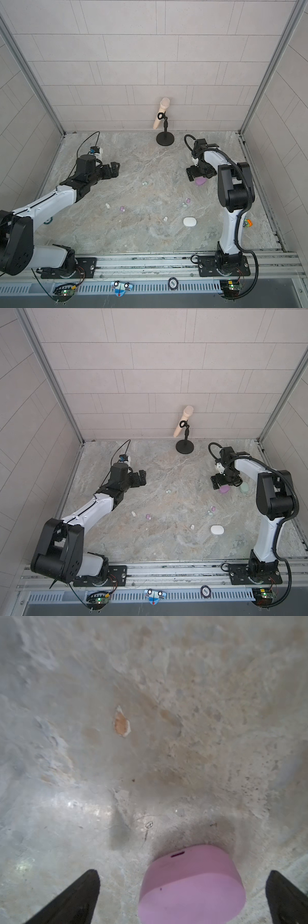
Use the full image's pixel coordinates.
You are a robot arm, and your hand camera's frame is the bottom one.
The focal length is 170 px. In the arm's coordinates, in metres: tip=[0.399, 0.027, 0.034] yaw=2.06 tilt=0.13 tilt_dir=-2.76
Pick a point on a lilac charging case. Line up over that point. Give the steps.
Lilac charging case: pixel (191, 885)
Where the gripper would land: (176, 881)
Gap right in the picture: about 0.009 m
Gap up in the picture: about 0.003 m
Picture right, in the arm's axes = (cos(yaw), sin(yaw)) = (cos(2.06), sin(2.06)) = (-0.470, 0.883)
Picture up, in the arm's axes = (-sin(yaw), cos(yaw)) = (-0.883, -0.470)
Move = gap right * picture right + gap up * picture up = 0.009 * (-0.470, 0.883) + 0.003 * (-0.883, -0.470) = (-0.007, 0.007) m
Target = tip + move = (0.399, 0.027) + (-0.007, 0.007) = (0.392, 0.034) m
Distance to move = sqrt((-0.007)^2 + 0.007^2) = 0.010 m
Lined up before moving (within 0.02 m)? 0.010 < 0.02, so yes
